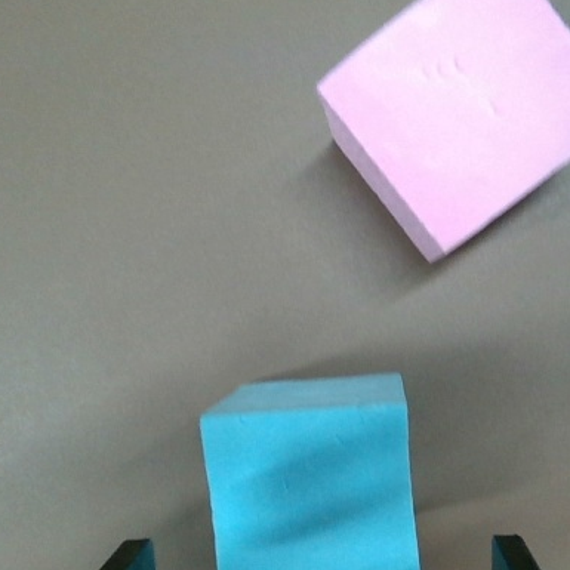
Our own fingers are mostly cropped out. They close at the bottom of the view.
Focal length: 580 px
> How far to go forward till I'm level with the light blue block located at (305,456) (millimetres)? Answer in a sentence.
The fingertips would draw level with the light blue block located at (305,456) after a forward move of 6 millimetres.
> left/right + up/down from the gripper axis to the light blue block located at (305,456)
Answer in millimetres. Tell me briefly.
Shift 6 millimetres to the left and 24 millimetres up.
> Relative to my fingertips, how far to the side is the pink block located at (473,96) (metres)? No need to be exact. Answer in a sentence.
The lateral offset of the pink block located at (473,96) from the gripper fingertips is 0.04 metres to the right.
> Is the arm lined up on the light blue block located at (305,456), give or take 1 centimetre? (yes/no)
No.
